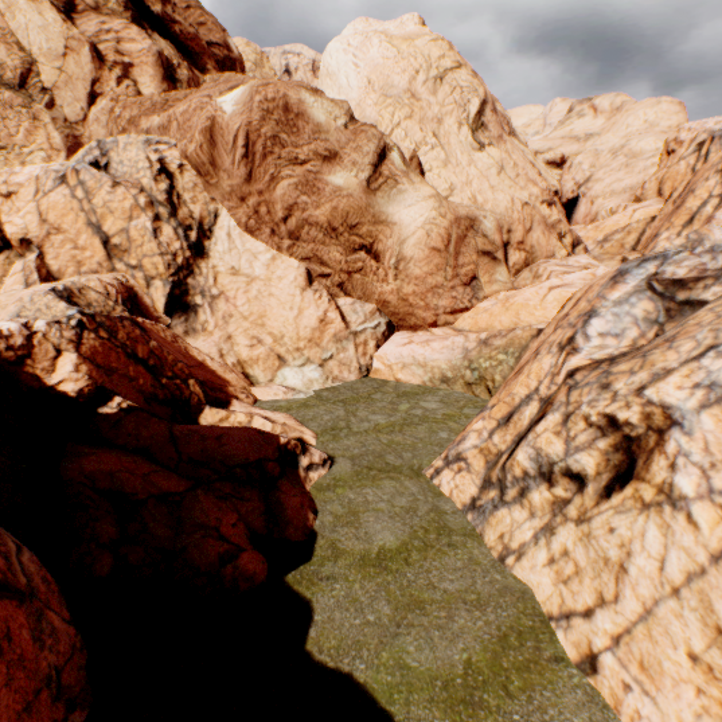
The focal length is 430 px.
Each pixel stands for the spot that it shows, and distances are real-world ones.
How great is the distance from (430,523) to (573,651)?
12.9 feet

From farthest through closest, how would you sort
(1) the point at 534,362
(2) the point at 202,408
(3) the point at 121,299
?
(3) the point at 121,299 > (2) the point at 202,408 > (1) the point at 534,362

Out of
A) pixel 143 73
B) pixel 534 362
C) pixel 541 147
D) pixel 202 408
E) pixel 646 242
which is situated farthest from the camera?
pixel 541 147

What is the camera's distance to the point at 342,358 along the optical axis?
70.3 ft

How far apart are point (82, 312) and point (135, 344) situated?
1.68 metres

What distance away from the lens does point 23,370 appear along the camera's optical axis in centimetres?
1003

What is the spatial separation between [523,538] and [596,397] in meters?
3.34

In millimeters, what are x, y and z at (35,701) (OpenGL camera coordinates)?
(-3809, -3983, -4616)

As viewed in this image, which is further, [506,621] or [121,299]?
[121,299]

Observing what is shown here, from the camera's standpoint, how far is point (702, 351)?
7.42 meters

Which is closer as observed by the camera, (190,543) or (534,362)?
(190,543)

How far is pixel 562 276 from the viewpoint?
22.5 m

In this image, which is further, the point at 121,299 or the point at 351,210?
the point at 351,210

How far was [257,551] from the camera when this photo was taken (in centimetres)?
896

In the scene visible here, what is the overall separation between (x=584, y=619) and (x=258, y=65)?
86.7 m

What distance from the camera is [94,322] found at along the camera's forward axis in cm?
1211

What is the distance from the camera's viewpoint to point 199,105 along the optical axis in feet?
72.7

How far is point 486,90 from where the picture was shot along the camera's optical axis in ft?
97.5

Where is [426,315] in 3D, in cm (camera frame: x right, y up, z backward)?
(359, 246, -2430)

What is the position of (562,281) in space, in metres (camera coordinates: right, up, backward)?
(9.78, 3.79, -21.83)

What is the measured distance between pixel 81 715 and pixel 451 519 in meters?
8.21

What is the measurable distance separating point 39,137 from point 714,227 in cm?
3233

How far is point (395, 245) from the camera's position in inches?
904
